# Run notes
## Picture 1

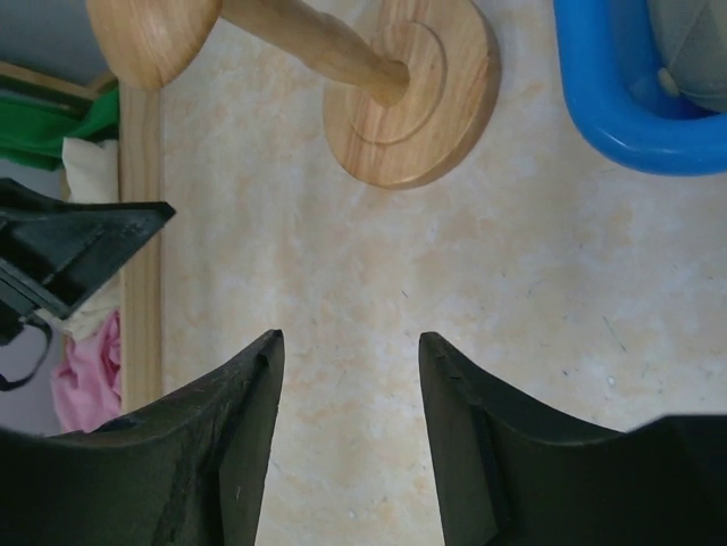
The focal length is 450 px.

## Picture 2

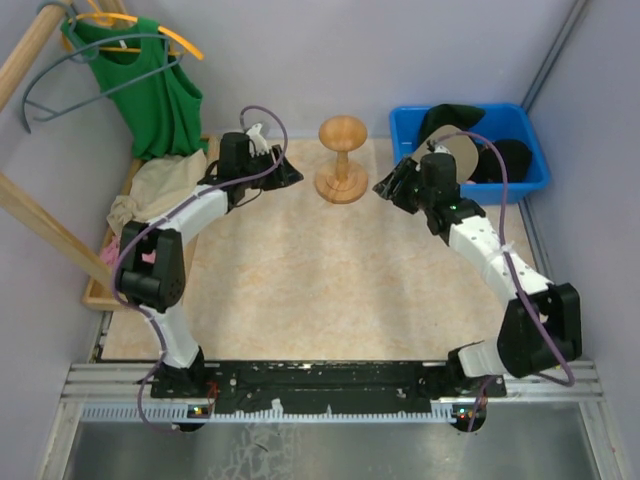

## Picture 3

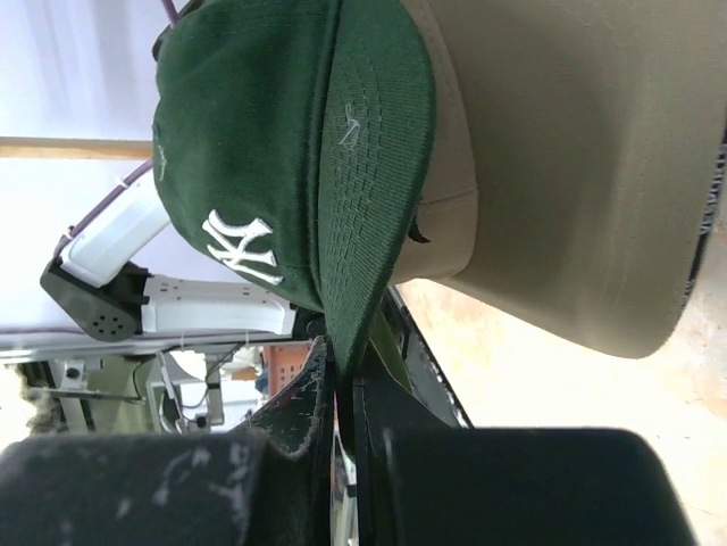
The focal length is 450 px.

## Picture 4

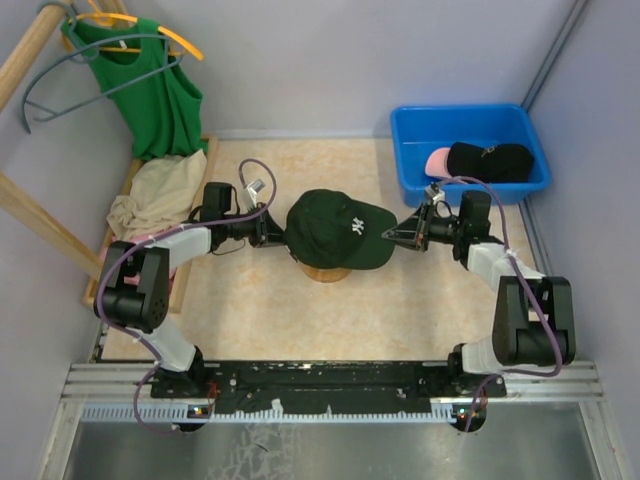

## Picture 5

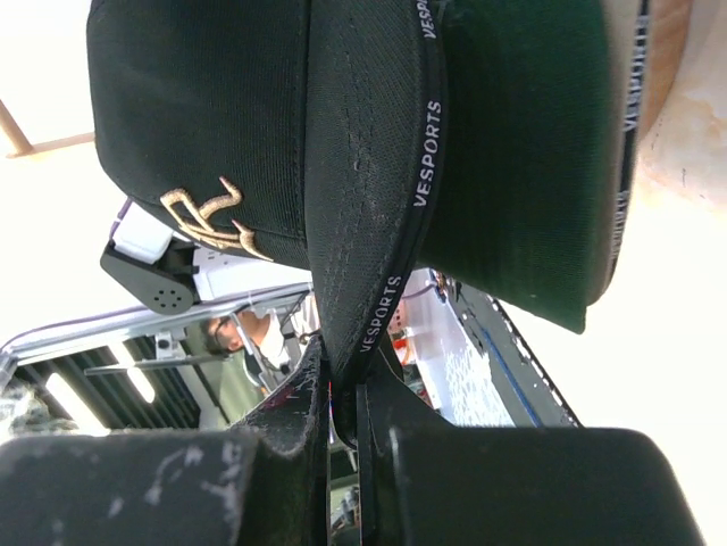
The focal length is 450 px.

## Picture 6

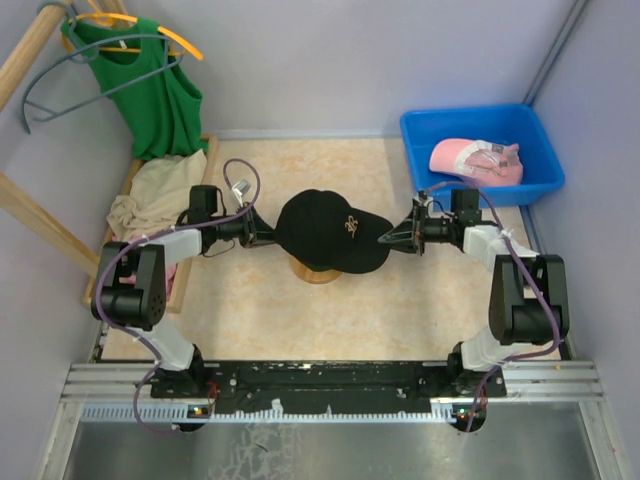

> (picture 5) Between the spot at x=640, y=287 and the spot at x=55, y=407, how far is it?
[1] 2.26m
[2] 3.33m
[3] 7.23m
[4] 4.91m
[2] 3.33m
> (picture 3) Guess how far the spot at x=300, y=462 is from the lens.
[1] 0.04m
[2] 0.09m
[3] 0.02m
[1] 0.04m
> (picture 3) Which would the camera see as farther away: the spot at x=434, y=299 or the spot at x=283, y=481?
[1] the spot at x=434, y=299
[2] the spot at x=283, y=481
[1] the spot at x=434, y=299
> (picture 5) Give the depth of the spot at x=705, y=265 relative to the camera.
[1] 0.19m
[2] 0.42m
[1] 0.19m
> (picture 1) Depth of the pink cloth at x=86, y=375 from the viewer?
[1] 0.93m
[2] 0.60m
[2] 0.60m
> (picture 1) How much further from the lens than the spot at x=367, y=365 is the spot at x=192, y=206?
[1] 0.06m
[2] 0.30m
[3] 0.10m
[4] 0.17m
[4] 0.17m
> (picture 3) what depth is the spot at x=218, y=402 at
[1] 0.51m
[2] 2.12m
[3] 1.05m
[3] 1.05m
